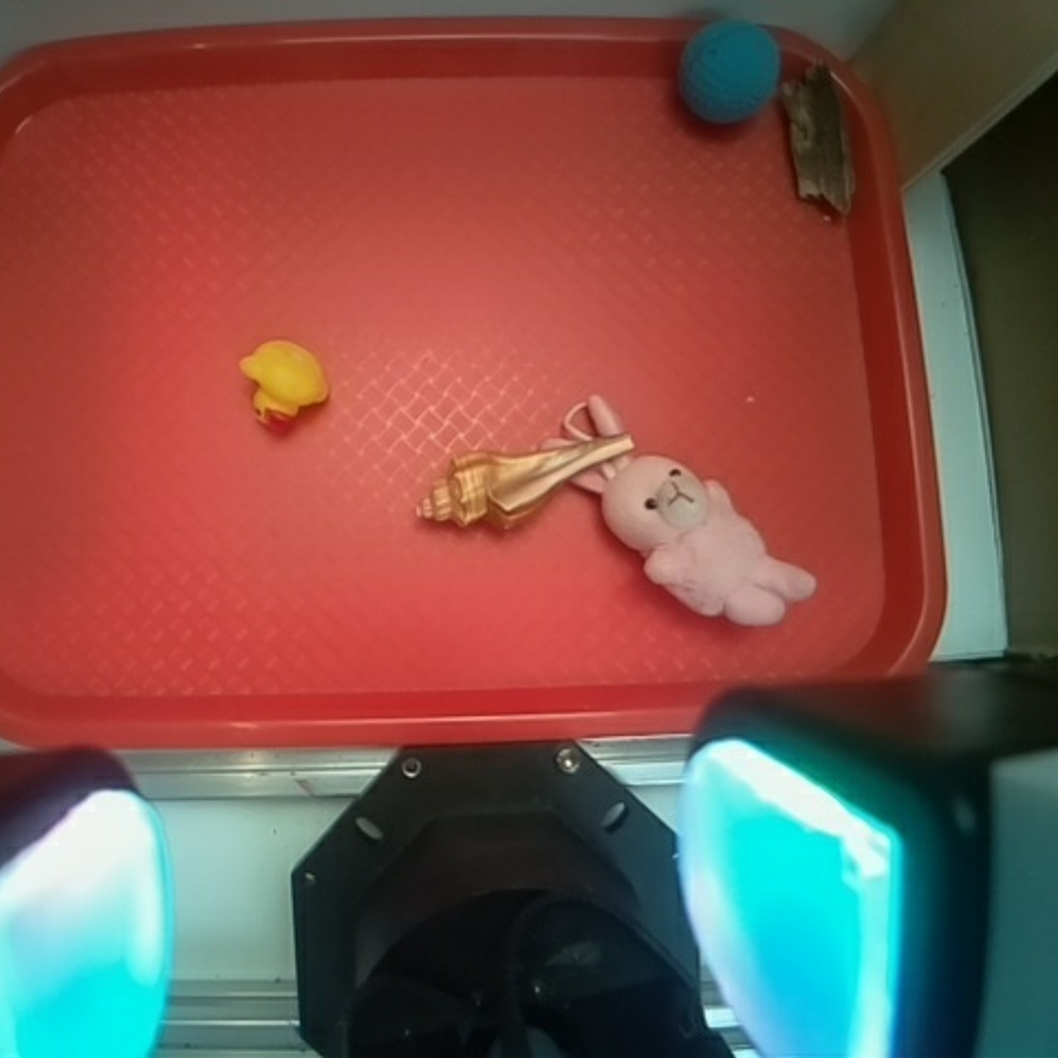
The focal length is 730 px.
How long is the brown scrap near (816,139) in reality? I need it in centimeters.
5.6 cm.
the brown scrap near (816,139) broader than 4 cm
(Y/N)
N.
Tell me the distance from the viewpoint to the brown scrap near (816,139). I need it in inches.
11.4 in.
